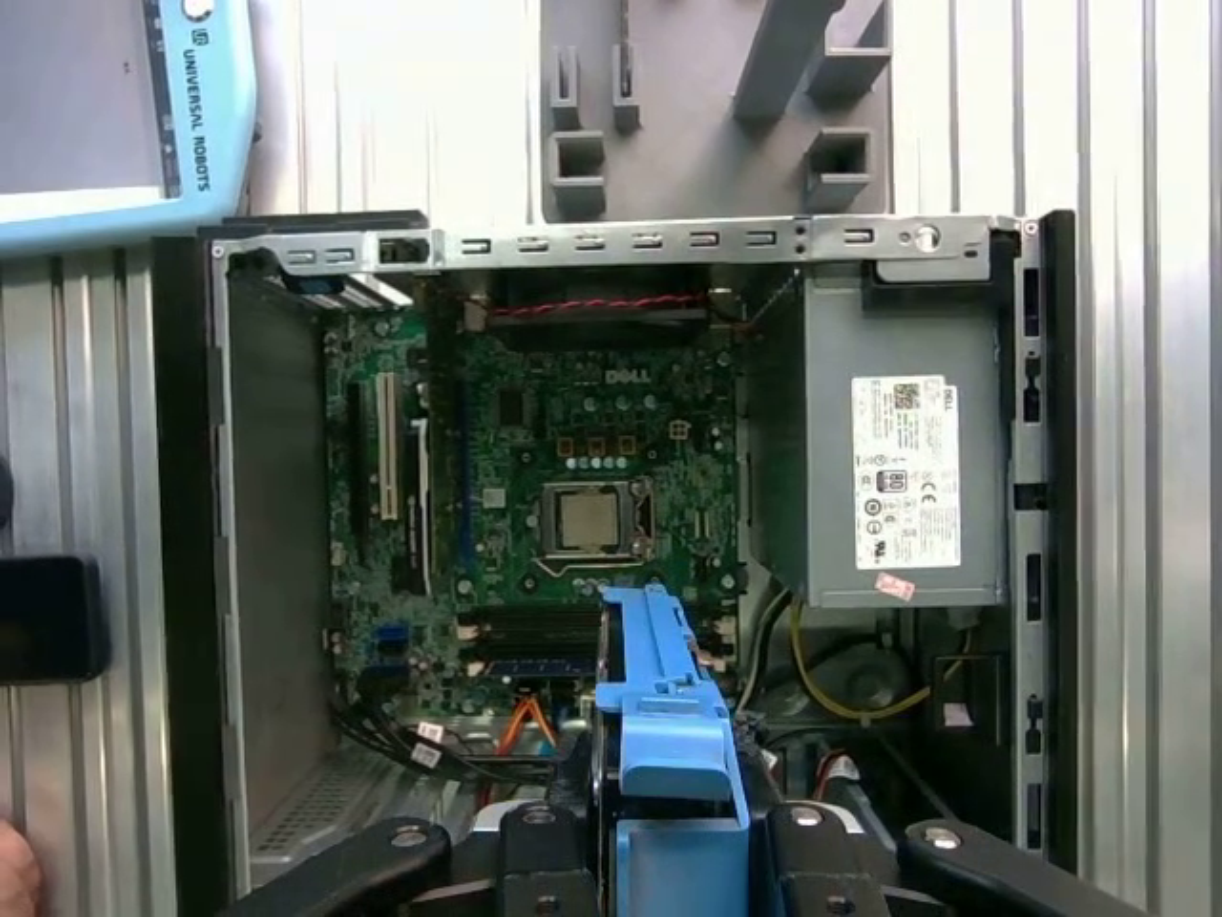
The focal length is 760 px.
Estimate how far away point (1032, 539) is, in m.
0.294
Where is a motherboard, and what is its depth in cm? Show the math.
Pixel: (510, 482)
Edges: (330, 514), (737, 506)
Span in pixels = sqrt((737 - 330)^2 + (514 - 506)^2) = 407 px
Physical span ≈ 24.2 cm
Depth = focal length * physical span / span in pixels = 760 * 24.2 / 407 = 45.2 cm
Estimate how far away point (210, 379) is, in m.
0.297
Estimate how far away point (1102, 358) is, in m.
0.456
